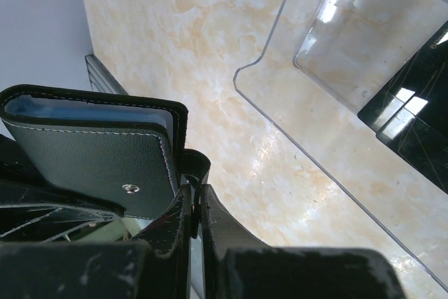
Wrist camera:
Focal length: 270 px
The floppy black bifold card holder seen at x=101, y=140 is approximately 7 centimetres in width.
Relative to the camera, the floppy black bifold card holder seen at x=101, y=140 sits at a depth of 11 centimetres.
